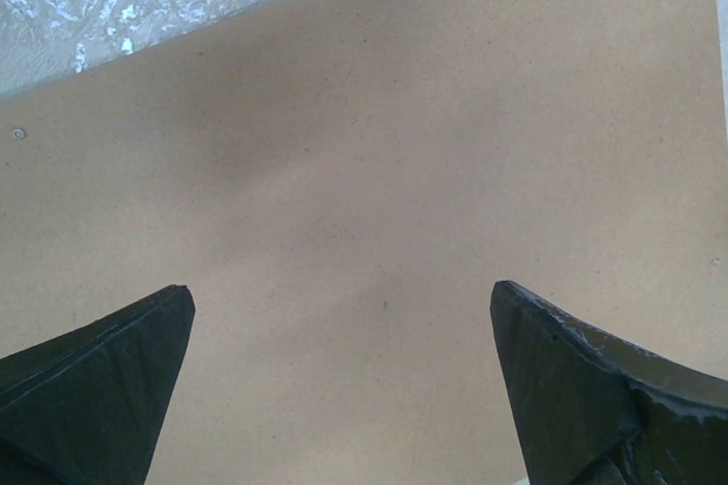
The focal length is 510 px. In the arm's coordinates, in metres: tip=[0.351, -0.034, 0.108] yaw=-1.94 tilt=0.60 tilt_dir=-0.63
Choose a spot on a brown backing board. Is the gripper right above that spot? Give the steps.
Brown backing board: pixel (435, 132)
Spot straight below the gripper: (315, 210)
Gap right in the image ≈ 0.056 m
Gap up in the image ≈ 0.036 m
Image right, in the arm's axes = (cos(yaw), sin(yaw)) = (cos(-1.94), sin(-1.94)) = (-0.361, -0.933)
Image up, in the arm's axes = (-sin(yaw), cos(yaw)) = (0.933, -0.361)
Move = gap right * image right + gap up * image up = 0.056 * (-0.361, -0.933) + 0.036 * (0.933, -0.361) = (0.013, -0.065) m
Target = tip + move = (0.351, -0.034) + (0.013, -0.065) = (0.364, -0.099) m
Length of the move = sqrt(0.013^2 + (-0.065)^2) = 0.066 m
Lined up (within 0.02 m)? 0.066 >= 0.02, so no
